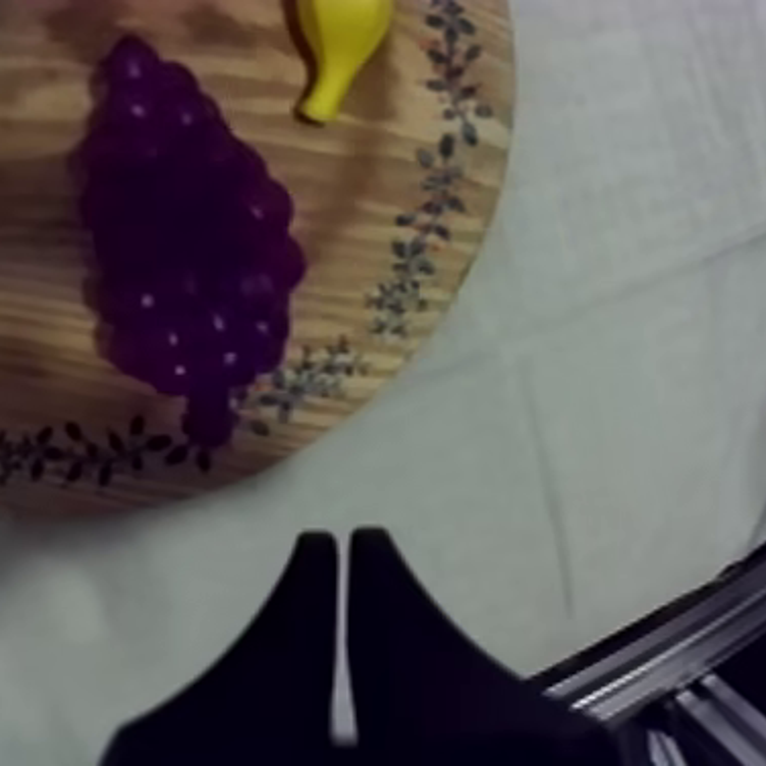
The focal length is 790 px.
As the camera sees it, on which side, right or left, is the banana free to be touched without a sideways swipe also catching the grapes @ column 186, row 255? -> right
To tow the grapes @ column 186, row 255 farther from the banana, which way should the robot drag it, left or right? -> left
